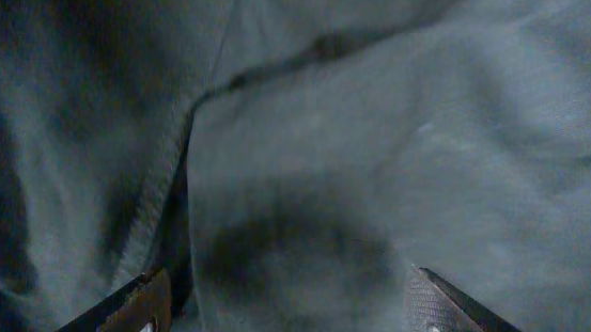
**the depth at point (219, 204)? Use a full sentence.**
In camera coordinates, point (219, 204) has a depth of 0.135 m.

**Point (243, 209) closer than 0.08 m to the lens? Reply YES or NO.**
NO.

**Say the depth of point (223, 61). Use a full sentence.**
From the viewpoint of this photo, point (223, 61) is 0.142 m away.

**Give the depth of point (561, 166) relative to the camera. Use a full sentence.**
The estimated depth of point (561, 166) from the camera is 0.122 m.

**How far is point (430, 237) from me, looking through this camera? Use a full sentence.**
The z-distance from the camera to point (430, 237) is 0.125 m.

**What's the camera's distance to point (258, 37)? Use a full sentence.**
Measured from the camera, point (258, 37) is 0.140 m away.

